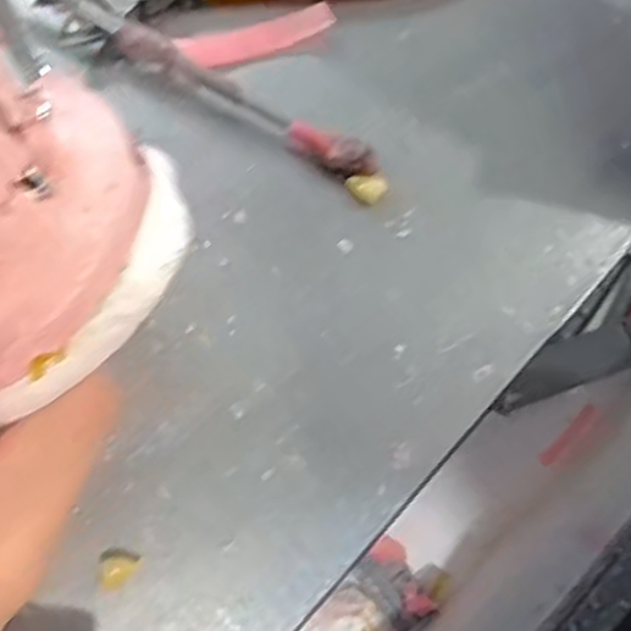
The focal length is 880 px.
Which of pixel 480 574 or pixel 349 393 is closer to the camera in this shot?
pixel 349 393

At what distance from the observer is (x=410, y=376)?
0.877 ft

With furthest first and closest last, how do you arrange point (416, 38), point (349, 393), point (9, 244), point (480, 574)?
point (480, 574) → point (416, 38) → point (349, 393) → point (9, 244)

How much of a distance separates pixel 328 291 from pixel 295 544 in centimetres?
7.5

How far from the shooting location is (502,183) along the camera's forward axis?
28.6 cm

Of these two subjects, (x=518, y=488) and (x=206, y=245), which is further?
(x=518, y=488)

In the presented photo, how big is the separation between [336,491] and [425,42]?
0.481 ft

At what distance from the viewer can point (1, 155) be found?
0.14m

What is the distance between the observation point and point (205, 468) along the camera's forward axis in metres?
0.26

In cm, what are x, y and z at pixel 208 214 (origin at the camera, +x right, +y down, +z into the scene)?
(-3.4, -3.1, 26.8)

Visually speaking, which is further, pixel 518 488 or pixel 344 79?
pixel 518 488

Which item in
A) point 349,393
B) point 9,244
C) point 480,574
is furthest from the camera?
point 480,574

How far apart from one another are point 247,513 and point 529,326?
0.330 feet

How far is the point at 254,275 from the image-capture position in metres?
0.27

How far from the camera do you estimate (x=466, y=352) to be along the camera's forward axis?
0.890 ft

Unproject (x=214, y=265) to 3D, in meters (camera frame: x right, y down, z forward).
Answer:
(-0.032, -0.015, 0.266)

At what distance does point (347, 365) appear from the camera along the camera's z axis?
0.27 meters

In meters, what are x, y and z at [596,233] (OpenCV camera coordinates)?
(0.085, -0.026, 0.288)

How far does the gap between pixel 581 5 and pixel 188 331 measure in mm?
172

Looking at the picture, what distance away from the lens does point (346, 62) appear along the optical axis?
0.28 m

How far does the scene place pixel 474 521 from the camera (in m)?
0.43

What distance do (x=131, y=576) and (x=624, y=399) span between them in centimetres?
28.5

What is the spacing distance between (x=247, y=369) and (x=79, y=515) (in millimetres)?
64
